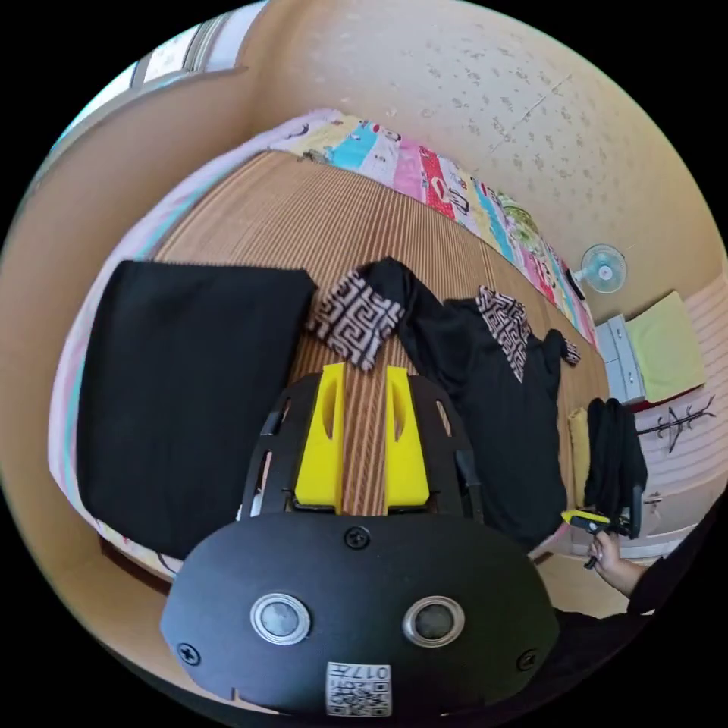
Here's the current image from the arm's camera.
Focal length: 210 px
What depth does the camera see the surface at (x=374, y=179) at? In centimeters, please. approx. 50.0 cm
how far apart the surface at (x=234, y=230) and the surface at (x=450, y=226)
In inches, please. approx. 23.8 in
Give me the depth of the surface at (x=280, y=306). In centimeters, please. approx. 25.1 cm
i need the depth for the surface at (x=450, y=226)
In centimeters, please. approx. 55.6 cm
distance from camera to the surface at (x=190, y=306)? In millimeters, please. approx. 209 mm
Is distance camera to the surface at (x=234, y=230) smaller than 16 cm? no
